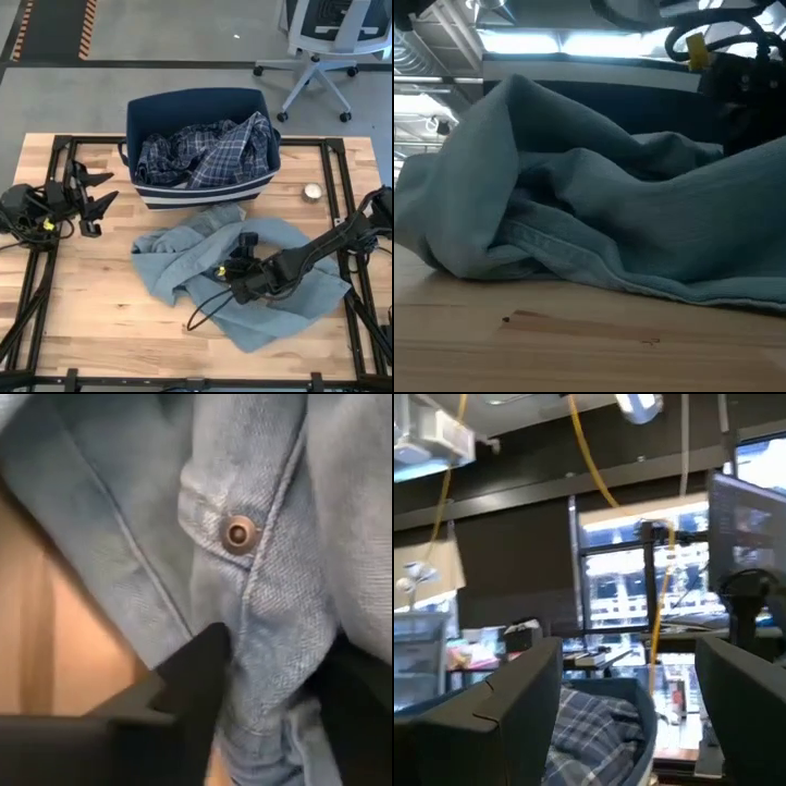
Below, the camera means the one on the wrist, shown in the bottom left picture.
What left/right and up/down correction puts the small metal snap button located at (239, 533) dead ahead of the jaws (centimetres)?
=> left by 0.9cm and up by 3.7cm
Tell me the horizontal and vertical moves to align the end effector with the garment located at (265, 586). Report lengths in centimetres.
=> left by 0.3cm and up by 2.6cm
